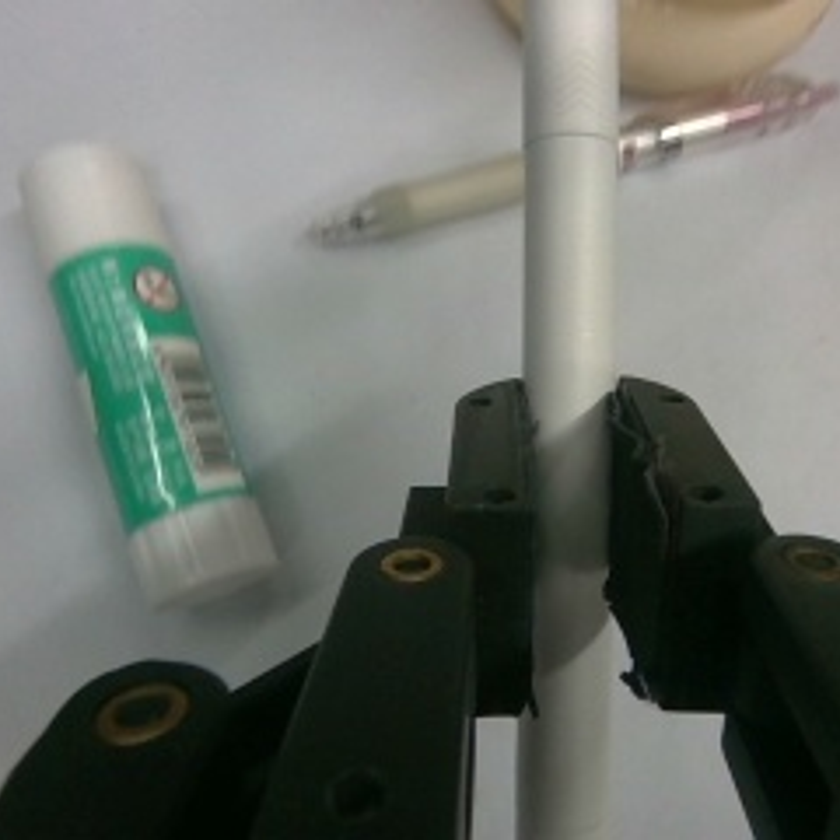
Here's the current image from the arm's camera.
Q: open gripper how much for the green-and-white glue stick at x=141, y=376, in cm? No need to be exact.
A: 2 centimetres
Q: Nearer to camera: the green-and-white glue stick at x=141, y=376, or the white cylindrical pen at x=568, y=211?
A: the white cylindrical pen
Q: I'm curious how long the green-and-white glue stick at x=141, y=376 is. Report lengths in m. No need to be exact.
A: 0.10 metres
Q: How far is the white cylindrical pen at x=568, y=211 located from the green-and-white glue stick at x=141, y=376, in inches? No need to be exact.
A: 4 inches
